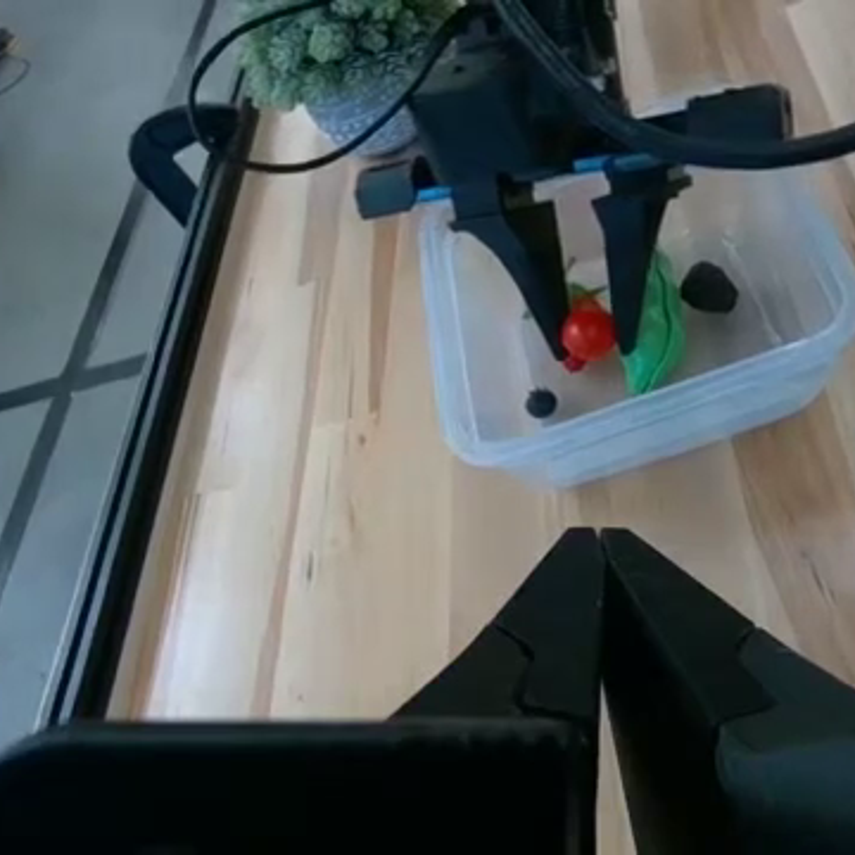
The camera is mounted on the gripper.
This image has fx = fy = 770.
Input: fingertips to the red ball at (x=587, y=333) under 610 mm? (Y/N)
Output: Y
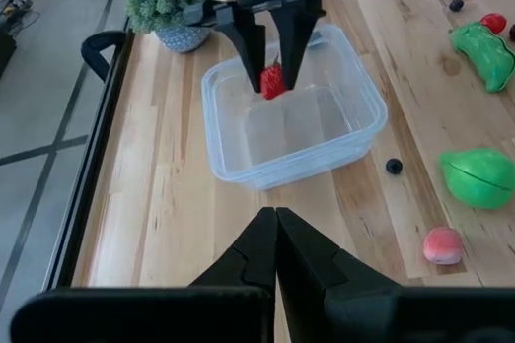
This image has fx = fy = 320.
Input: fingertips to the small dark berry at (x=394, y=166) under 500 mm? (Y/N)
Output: Y
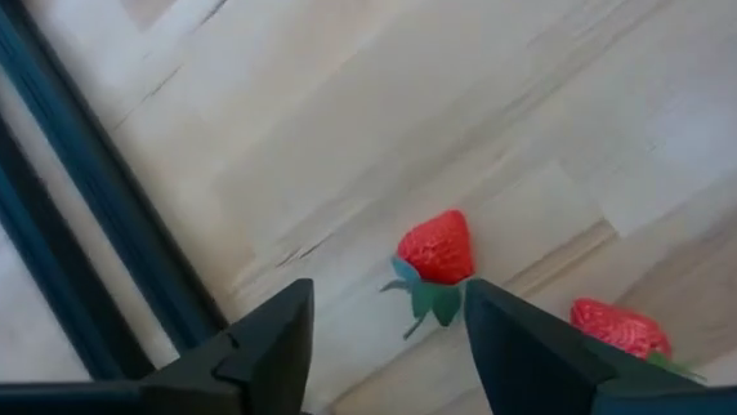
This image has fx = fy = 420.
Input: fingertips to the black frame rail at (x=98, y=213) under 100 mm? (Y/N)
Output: N
